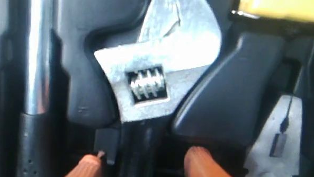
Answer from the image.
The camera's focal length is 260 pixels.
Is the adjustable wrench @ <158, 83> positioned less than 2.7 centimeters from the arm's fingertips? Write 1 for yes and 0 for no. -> 0
